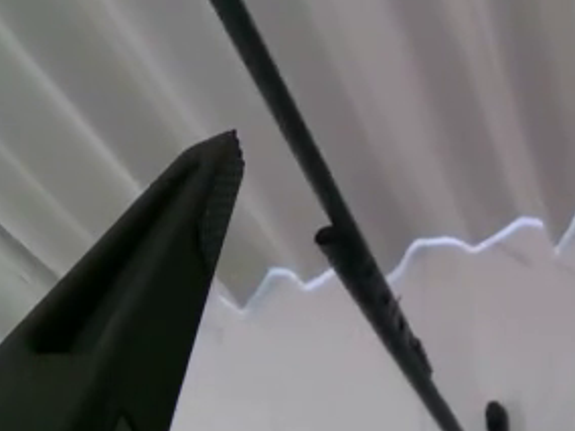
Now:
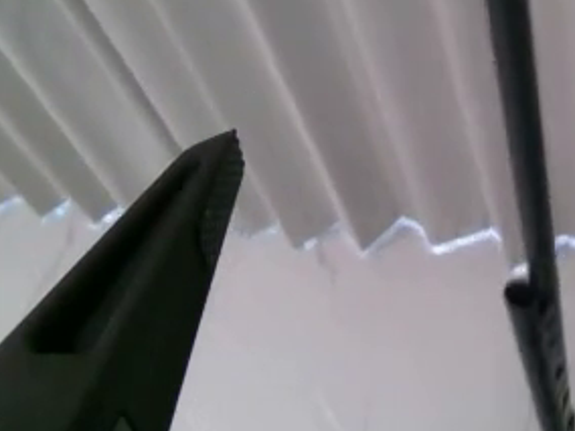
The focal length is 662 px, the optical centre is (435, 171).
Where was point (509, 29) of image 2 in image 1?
[240, 33]
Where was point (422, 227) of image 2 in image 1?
[294, 272]
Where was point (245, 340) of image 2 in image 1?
hidden
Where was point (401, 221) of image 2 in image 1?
[274, 272]
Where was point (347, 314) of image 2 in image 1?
[242, 370]
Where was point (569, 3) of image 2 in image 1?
[357, 38]
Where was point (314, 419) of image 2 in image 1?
out of view
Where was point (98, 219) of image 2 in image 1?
out of view
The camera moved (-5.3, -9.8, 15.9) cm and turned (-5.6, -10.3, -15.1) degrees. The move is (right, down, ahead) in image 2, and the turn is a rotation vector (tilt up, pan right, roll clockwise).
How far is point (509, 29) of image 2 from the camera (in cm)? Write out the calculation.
Same point in image 1: (240, 33)
Lens distortion: small
With the camera's turn undone = (240, 33) rotated by (5.6, 10.3, 15.1) degrees = (410, -61)
Shift in x = 410 − 509 = -99 px
Pixels from centre = 410 − 435 = -25 px
Depth = (focal length × move right − pixels from centre × move ahead) ÷ shift = (662 × (-5.3) − (-25) × 15.9) ÷ (-99) = (-3508.6 − (-397.5)) ÷ (-99) = -3111.1 ÷ (-99) = 31.4 cm
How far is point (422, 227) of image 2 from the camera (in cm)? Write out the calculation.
Same point in image 1: (294, 272)
Lens distortion: small
With the camera's turn undone = (294, 272) rotated by (5.6, 10.3, 15.1) degrees = (402, 182)
Shift in y = 182 − 227 = -45 px
Pixels from centre = 182 − 171 = 11 px
Depth = (focal length × move down − pixels from centre × move ahead) ÷ shift = (662 × (-9.8) − 11 × 15.9) ÷ (-45) = (-6487.6 − 174.9) ÷ (-45) = -6662.5 ÷ (-45) = 148.1 cm
